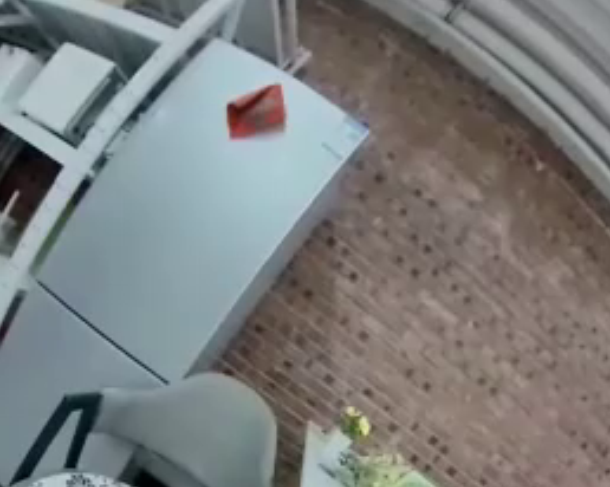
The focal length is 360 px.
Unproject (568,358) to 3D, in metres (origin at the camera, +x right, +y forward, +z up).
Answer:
(1.314, 1.489, -0.466)

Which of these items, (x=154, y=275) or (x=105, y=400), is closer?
(x=105, y=400)

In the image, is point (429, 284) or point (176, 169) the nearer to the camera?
point (176, 169)

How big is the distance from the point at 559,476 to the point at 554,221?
4.282 ft

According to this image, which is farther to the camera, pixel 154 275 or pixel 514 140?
pixel 514 140

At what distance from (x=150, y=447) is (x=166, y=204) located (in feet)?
2.08

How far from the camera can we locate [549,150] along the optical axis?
1.75 metres

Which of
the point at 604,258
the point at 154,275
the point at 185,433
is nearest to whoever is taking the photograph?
the point at 185,433

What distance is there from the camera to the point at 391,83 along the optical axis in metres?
1.78

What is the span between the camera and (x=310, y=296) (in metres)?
1.52

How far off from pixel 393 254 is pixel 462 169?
0.54 metres

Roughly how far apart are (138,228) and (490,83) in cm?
181.8

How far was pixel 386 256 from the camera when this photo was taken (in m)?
1.57

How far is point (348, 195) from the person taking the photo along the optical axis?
5.350 ft

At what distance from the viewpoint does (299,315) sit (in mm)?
1496

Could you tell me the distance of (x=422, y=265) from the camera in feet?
5.14

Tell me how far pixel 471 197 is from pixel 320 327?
0.92 metres

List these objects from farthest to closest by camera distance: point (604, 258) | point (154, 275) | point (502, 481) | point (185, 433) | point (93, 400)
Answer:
1. point (604, 258)
2. point (502, 481)
3. point (154, 275)
4. point (185, 433)
5. point (93, 400)

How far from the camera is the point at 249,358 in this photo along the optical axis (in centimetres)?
144.4

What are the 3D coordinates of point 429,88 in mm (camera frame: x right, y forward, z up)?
(587, 1785, 780)

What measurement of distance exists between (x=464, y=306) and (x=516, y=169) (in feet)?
2.46

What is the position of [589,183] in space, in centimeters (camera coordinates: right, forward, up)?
(148.3, 171.9, 42.9)

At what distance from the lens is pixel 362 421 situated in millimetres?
1050
